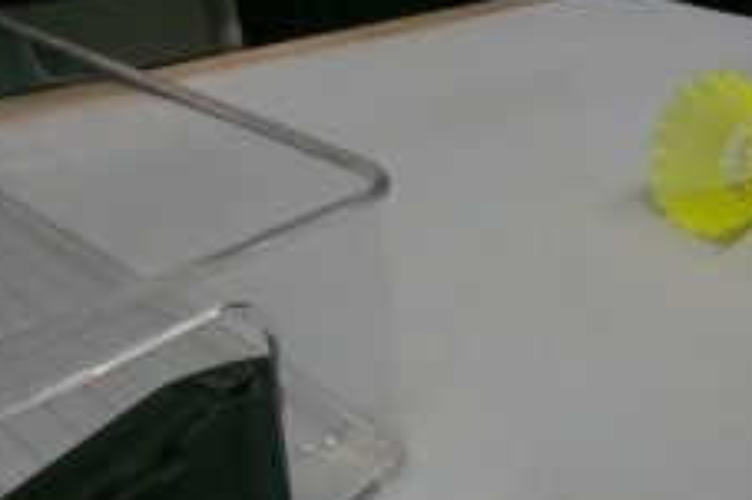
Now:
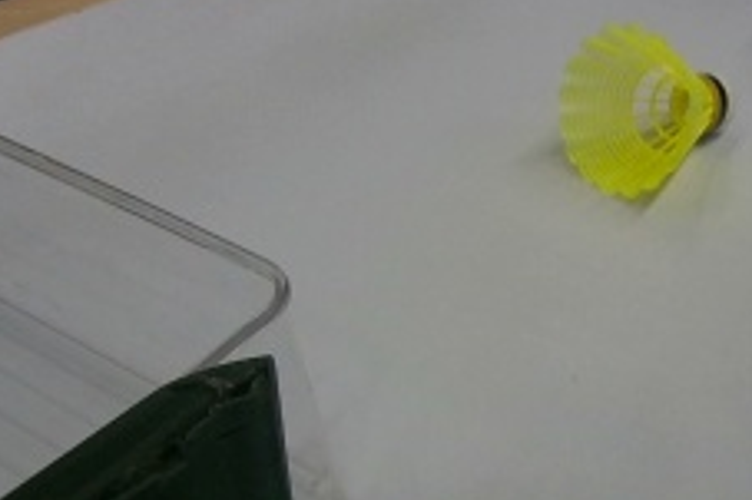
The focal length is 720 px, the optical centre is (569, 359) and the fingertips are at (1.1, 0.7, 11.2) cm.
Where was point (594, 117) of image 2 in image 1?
[683, 165]
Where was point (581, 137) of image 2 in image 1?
[669, 182]
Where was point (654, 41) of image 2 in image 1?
[748, 91]
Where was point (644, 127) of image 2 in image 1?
[731, 181]
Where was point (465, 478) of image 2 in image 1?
[529, 452]
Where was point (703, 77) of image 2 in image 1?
out of view
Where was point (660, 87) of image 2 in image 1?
[749, 144]
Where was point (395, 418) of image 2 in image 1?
[467, 393]
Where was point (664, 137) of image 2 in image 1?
[750, 190]
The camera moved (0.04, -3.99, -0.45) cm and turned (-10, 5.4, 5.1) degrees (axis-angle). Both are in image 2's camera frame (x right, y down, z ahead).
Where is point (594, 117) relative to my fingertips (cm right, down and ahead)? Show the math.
In image 1: (683, 165)
Lens distortion: small
Corrected for the turn = (683, 165) rotated by (10, -5.4, -5.1) degrees = (595, 18)
Shift in y = 18 − 117 = -99 px
Pixels from centre = 18 − 359 = -341 px
Depth = (focal length × move down − pixels from centre × move ahead) / shift = (720 × (-3.99) − (-341) × (-0.45)) / (-99) = (-2872.8 − 153.45) / (-99) = -3026.25 / (-99) = 30.6 cm
Right of the camera = (x − centre x) × depth / focal length = (594 − 569) × 30.6 / 720 = 1.1 cm
Down from the camera = (y − centre y) × depth / focal length = (117 − 359) × 30.6 / 720 = -10.3 cm
Offset = (right, down, depth) − fingertips = (1.1, -10.3, 30.6) − (1.1, 0.7, 11.2) = (0.0, -11.0, 19.4) cm
Between the fingers? no
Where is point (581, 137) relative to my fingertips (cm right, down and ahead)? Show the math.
In image 1: (669, 182)
Lens distortion: small
Corrected for the turn = (669, 182) rotated by (10, -5.4, -5.1) degrees = (582, 38)
Shift in y = 38 − 137 = -99 px
Pixels from centre = 38 − 359 = -321 px
Depth = (focal length × move down − pixels from centre × move ahead) / shift = (720 × (-3.99) − (-321) × (-0.45)) / (-99) = (-2872.8 − 144.45) / (-99) = -3017.25 / (-99) = 30.5 cm
Right of the camera = (x − centre x) × depth / focal length = (581 − 569) × 30.5 / 720 = 0.5 cm
Down from the camera = (y − centre y) × depth / focal length = (137 − 359) × 30.5 / 720 = -9.4 cm
Offset = (right, down, depth) − fingertips = (0.5, -9.4, 30.5) − (1.1, 0.7, 11.2) = (-0.6, -10.1, 19.3) cm
Between the fingers? no
